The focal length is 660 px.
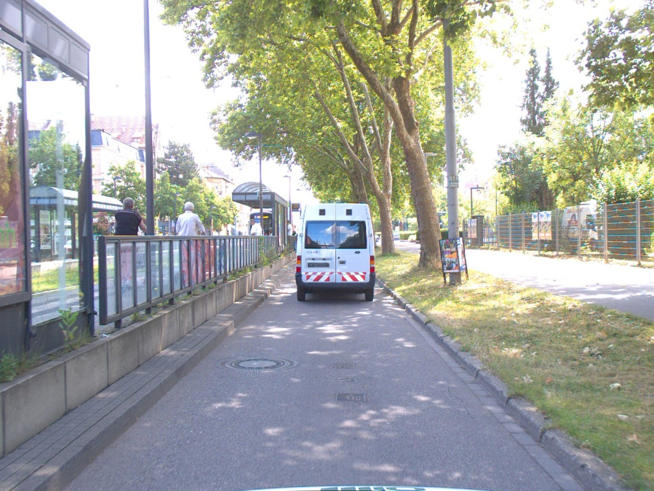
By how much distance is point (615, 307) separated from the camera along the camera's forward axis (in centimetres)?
1063

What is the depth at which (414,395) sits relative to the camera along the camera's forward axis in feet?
21.5

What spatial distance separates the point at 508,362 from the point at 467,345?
51.8 inches

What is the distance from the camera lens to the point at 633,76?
14.6 metres

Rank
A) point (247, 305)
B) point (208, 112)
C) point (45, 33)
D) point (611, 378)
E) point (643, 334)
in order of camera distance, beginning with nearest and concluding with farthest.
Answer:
point (45, 33)
point (611, 378)
point (643, 334)
point (247, 305)
point (208, 112)

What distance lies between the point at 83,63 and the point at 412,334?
6449 millimetres

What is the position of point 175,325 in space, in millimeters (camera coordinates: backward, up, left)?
(-8858, -1018, 2017)

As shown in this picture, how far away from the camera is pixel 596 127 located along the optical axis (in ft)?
100

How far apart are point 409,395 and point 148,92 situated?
5.37 m

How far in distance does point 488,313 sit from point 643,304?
103 inches

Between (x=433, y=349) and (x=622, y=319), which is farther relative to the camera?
(x=622, y=319)

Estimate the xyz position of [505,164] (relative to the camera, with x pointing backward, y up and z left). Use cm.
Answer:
(-4189, 492, -1135)

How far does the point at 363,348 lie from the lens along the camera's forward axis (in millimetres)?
9183

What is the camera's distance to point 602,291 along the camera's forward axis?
1353cm

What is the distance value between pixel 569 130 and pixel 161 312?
27.6 meters

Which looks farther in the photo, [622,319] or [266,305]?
[266,305]

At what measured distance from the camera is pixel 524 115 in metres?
47.0

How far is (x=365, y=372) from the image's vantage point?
24.9 ft

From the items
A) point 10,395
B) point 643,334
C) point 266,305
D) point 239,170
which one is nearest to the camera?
point 10,395

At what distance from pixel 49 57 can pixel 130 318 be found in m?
2.98

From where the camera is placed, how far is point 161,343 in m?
8.13

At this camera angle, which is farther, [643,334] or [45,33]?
[643,334]

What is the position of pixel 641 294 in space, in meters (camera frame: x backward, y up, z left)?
(-12.61, -0.90, -6.06)
